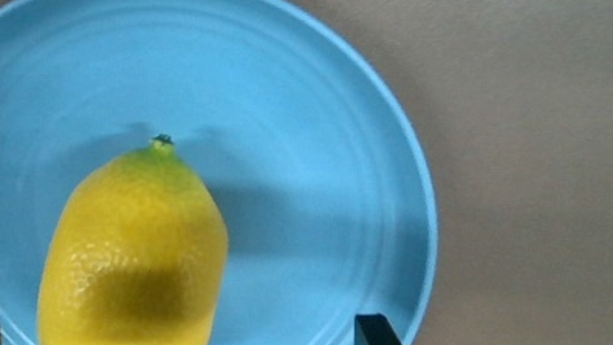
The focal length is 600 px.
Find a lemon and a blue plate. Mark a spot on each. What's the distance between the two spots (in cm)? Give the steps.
Lemon: pixel (130, 282), depth ~ 17.6 cm
Blue plate: pixel (102, 61), depth ~ 21.7 cm
Difference across the image ~ 7.0 cm
Depth difference = 21.7 - 17.6 = 4.1 cm
Distance = sqrt(difference across the image**2 + depth difference**2) = sqrt(7.0**2 + 4.1**2) = 8.1 cm
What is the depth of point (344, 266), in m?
0.228
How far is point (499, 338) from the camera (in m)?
0.244
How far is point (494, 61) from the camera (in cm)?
21.8
